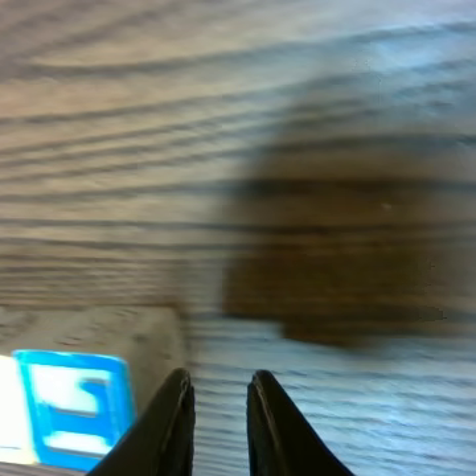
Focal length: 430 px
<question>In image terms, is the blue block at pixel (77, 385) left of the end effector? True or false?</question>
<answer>True.</answer>
